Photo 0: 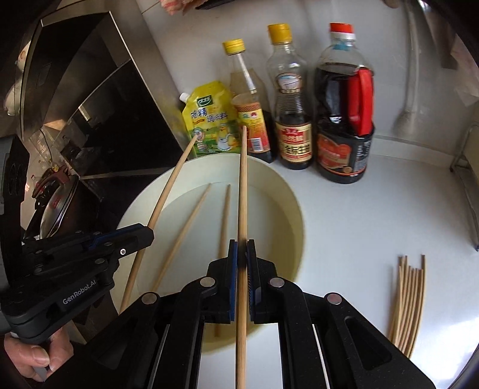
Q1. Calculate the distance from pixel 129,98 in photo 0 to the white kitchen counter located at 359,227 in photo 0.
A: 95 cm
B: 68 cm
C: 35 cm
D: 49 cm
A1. D

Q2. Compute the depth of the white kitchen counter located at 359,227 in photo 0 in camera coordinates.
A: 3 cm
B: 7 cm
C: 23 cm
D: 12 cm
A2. C

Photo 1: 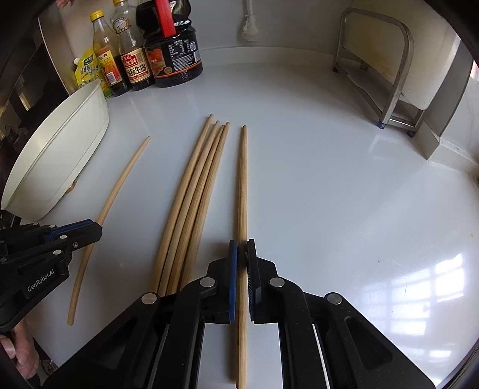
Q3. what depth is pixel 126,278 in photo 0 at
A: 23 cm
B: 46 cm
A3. A

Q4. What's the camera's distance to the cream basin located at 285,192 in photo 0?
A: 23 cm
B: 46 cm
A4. A

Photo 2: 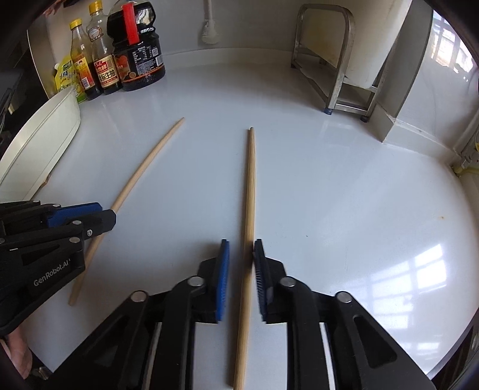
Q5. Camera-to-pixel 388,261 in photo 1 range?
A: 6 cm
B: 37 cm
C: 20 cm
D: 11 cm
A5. D

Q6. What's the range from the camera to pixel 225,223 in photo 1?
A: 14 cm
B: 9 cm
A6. A

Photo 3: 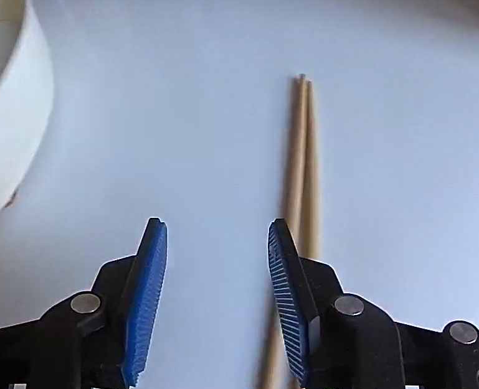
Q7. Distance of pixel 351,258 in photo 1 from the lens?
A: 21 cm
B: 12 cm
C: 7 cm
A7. B

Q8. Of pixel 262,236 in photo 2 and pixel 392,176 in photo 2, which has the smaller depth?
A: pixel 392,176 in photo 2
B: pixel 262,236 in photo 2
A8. B

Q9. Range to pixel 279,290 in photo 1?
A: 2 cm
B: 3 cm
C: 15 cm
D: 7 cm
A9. D

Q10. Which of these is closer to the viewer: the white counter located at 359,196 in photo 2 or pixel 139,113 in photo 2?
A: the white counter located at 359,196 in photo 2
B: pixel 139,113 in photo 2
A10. A

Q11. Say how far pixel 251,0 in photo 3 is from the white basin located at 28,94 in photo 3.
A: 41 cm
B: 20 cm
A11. B

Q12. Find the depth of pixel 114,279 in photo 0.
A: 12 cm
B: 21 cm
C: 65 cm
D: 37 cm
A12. B

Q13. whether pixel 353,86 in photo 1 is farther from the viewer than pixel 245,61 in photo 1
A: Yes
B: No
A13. B

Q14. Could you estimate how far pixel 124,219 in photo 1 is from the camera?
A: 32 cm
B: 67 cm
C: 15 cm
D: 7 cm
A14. C

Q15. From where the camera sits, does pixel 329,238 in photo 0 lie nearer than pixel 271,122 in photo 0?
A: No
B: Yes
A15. B

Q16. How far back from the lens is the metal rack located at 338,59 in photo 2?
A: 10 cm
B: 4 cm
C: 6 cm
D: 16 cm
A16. D

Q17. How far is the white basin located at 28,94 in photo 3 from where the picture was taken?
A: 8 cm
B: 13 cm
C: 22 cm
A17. C

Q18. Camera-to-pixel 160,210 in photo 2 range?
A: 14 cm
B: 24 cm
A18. A

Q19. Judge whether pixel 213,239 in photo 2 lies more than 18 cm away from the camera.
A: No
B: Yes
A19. A

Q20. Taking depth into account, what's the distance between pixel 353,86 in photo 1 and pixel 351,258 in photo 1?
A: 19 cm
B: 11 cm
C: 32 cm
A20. C

